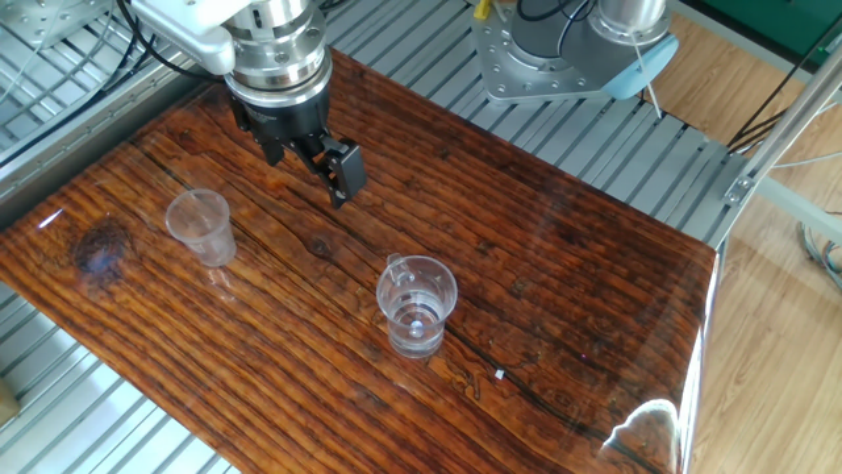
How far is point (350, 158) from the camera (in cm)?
55.0
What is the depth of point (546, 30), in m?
0.930
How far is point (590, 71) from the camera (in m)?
0.906
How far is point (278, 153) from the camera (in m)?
0.651
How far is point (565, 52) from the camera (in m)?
0.925
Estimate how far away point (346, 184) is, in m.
0.563
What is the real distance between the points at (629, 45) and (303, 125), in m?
0.518
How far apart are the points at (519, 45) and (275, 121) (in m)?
0.606
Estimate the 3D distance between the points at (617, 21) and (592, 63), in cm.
8.7
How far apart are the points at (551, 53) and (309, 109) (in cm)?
58.8
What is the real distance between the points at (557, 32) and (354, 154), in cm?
50.7
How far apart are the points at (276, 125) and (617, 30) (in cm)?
52.8
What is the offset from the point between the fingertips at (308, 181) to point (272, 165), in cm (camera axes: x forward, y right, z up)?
0.8, -4.0, 1.8
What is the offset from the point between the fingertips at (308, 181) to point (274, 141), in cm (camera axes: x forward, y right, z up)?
-1.3, -3.3, 4.0
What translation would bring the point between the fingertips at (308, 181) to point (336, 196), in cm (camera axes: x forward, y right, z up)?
-3.8, 3.5, -1.9
